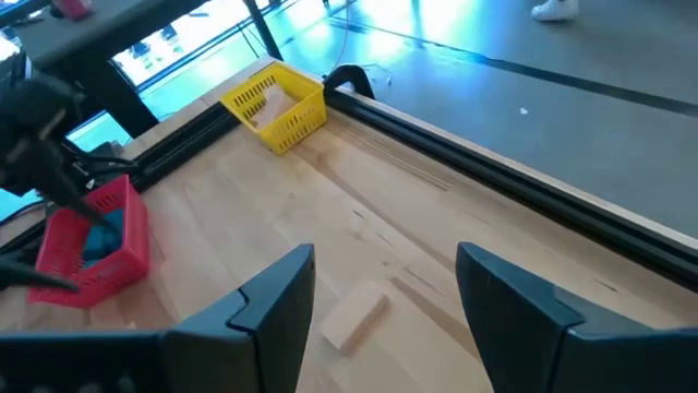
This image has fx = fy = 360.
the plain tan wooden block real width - 3cm
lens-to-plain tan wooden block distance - 30cm
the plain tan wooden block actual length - 6cm
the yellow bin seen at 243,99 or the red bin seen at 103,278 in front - The red bin
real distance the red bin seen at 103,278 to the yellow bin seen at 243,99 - 32cm
